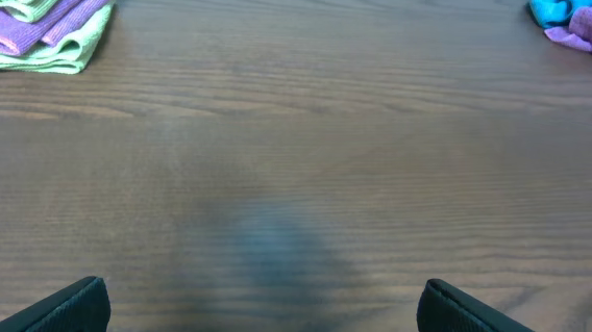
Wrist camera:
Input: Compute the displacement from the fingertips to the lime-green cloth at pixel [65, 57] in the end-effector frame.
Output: left: 0.181 m, up: 0.035 m and forward: 0.256 m
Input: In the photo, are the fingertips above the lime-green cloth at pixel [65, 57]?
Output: no
